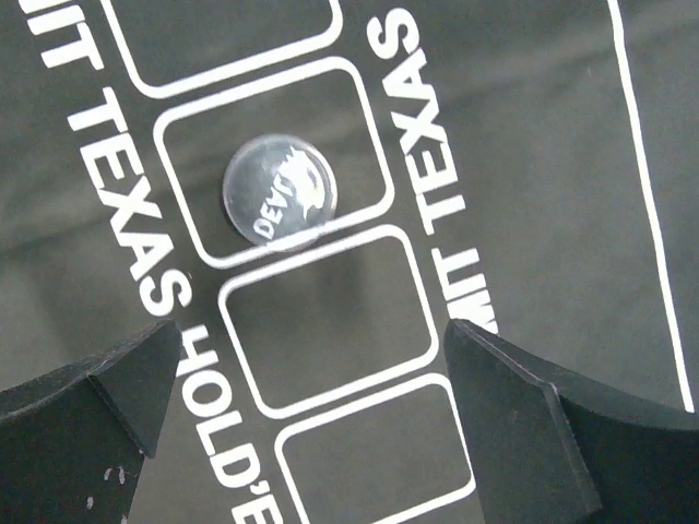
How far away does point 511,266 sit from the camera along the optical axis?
0.785 feet

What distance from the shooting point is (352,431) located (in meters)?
0.237

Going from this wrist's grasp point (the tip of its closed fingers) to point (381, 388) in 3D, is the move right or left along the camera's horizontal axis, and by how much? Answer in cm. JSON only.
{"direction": "right", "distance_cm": 2.8}

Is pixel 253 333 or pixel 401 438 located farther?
pixel 401 438

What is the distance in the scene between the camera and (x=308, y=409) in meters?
0.231

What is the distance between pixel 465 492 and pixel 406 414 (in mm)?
58

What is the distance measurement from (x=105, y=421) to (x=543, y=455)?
8.6 cm

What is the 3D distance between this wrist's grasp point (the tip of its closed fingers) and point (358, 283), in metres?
0.080

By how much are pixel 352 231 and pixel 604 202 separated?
128mm

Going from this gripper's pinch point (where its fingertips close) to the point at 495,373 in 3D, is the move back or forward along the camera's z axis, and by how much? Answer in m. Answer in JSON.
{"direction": "back", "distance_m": 0.039}

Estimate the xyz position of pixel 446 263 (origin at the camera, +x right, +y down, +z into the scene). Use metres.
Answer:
(0.046, 0.001, 0.233)

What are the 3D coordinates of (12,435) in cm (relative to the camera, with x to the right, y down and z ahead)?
(-4.9, 2.5, 6.5)

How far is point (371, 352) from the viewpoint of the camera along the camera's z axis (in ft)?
0.762

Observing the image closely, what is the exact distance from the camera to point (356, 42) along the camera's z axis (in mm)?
210

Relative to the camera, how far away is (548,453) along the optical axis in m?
0.086

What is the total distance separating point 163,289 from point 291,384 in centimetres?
7.5

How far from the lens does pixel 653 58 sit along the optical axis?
23.7 centimetres

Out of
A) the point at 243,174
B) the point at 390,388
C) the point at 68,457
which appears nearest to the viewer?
the point at 68,457

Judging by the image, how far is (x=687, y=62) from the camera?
9.46 inches

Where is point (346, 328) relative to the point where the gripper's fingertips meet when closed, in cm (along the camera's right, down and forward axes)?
(1.0, 1.1, 8.0)

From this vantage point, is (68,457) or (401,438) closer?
(68,457)

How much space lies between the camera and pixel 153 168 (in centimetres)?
20.2

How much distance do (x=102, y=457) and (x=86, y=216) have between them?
0.138m

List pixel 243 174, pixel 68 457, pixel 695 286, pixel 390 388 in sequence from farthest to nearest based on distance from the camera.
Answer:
1. pixel 695 286
2. pixel 390 388
3. pixel 243 174
4. pixel 68 457

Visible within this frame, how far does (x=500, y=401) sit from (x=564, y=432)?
0.088 feet

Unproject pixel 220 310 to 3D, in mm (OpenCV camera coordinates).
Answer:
(-60, 23, 216)

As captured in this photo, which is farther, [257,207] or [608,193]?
[608,193]
